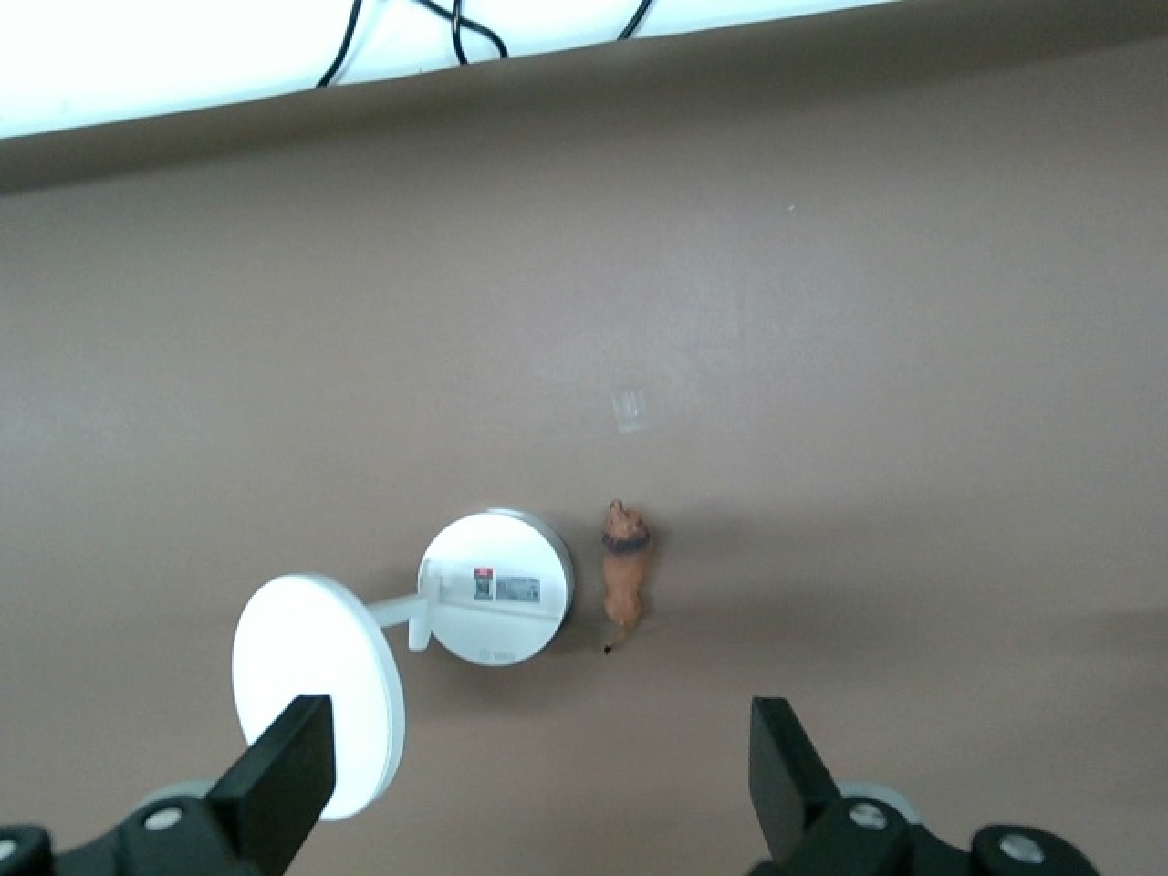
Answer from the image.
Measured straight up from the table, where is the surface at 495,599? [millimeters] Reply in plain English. It's 24 mm up.
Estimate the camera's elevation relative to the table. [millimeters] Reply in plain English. The camera is at 551 mm.
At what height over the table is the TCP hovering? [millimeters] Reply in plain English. The tips are 393 mm up.
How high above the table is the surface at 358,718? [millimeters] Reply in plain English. It's 249 mm up.
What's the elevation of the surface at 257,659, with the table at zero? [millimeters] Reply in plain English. Its height is 224 mm.
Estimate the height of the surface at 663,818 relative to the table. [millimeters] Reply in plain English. Its height is 0 mm.
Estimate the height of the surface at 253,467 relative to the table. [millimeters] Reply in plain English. Its height is 0 mm.
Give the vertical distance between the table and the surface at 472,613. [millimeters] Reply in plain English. It's 30 mm up.
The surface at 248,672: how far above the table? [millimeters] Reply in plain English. Its height is 221 mm.
